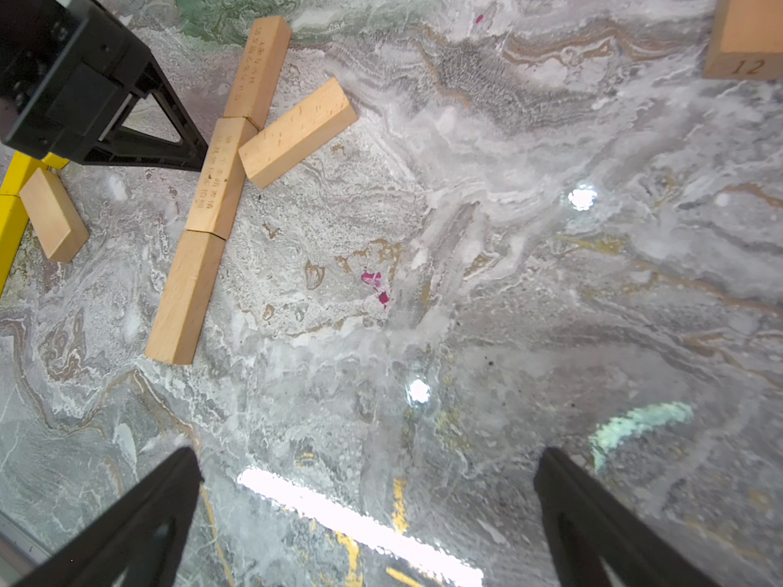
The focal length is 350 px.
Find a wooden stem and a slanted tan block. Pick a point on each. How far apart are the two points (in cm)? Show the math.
Wooden stem: pixel (218, 181), depth ≈ 22.3 cm
Slanted tan block: pixel (298, 133), depth ≈ 21.0 cm
Offset in the image plane ≈ 5.9 cm
Depth offset = 22.3 - 21.0 = 1.3 cm
Straight-line distance = sqrt(offset in the image plane^2 + depth offset^2) = sqrt(5.9^2 + 1.3^2) = 6.0 cm
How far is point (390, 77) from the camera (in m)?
0.214
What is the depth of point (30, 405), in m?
0.255
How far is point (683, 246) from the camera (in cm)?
14.2
